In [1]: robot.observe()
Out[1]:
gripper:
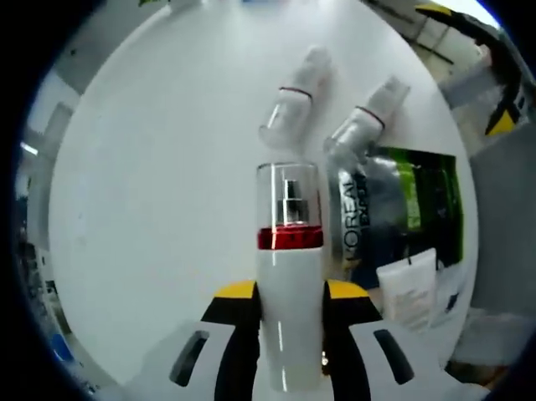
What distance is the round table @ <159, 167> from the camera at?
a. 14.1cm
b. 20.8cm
a
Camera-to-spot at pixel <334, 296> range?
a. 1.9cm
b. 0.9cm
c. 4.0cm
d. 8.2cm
d
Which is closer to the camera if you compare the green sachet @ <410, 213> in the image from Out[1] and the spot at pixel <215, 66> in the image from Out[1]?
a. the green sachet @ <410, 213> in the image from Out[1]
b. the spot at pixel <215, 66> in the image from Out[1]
a
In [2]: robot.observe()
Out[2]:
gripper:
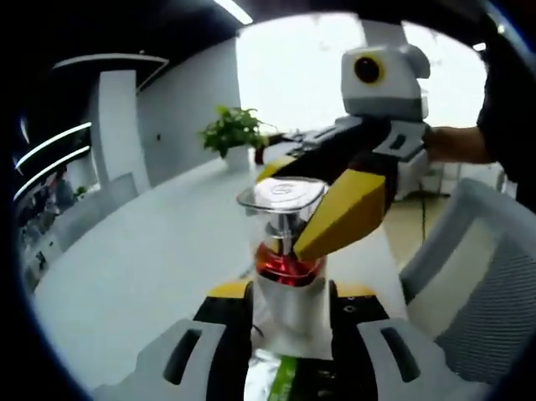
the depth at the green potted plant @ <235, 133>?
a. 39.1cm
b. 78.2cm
b
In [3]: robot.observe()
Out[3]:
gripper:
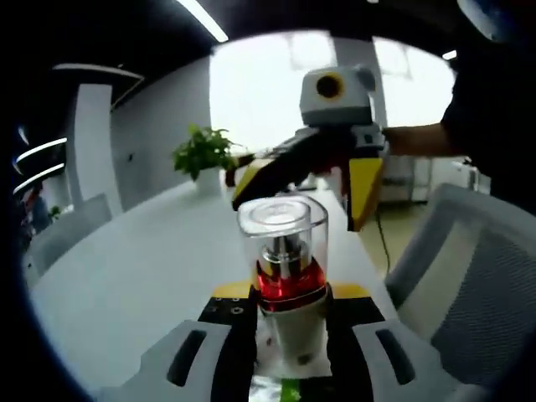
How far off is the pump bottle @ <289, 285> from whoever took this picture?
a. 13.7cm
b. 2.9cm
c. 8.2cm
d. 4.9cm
c
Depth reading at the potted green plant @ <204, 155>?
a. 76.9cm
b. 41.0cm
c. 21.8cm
a
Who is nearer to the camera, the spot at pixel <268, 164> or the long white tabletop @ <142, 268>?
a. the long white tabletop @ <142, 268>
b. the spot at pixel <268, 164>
b
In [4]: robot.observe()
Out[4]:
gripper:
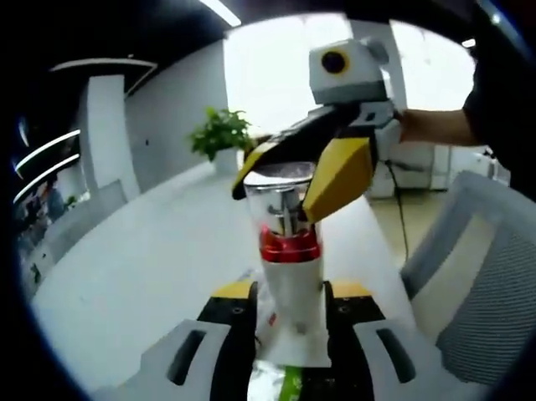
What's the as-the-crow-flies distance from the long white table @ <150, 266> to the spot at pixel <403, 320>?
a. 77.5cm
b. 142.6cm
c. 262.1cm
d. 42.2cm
d
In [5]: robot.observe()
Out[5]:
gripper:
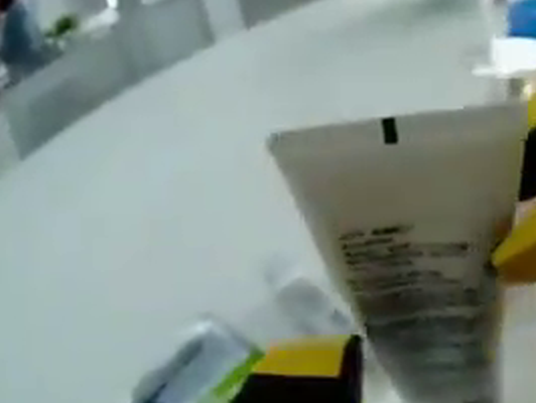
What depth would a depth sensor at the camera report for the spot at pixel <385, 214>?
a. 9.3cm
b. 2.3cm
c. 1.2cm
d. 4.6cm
a
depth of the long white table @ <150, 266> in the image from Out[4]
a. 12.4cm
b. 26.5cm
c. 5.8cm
b
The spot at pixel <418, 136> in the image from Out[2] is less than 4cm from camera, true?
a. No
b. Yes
a
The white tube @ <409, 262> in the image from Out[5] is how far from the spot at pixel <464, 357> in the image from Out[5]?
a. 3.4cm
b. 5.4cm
b
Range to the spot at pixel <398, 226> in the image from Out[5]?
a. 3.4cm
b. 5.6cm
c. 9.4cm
c
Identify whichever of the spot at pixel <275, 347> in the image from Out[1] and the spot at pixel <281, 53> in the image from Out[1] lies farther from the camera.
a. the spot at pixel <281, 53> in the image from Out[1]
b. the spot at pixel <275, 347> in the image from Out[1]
a
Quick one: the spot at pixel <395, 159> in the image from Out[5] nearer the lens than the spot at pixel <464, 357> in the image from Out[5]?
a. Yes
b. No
a
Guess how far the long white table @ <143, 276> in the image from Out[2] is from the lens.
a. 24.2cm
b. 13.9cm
a
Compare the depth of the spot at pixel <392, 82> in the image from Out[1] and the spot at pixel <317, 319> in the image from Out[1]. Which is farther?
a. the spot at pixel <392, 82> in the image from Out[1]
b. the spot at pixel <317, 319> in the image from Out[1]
a
